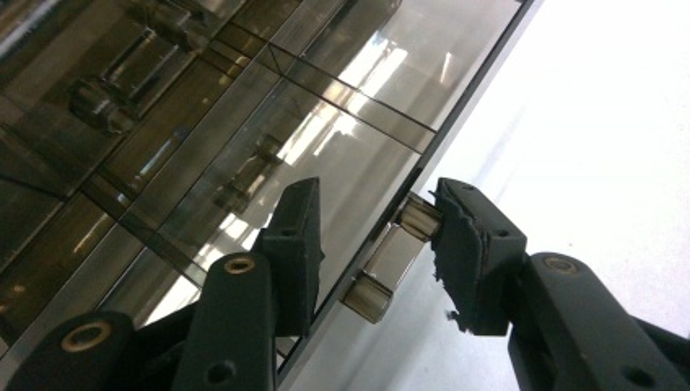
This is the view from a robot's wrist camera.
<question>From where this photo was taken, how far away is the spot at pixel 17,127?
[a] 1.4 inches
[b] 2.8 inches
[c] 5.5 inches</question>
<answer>[b]</answer>
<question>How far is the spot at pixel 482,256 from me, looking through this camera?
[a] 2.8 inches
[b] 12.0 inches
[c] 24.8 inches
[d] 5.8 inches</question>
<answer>[a]</answer>
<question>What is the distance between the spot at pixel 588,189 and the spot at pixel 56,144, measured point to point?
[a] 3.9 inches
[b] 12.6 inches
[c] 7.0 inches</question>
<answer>[c]</answer>
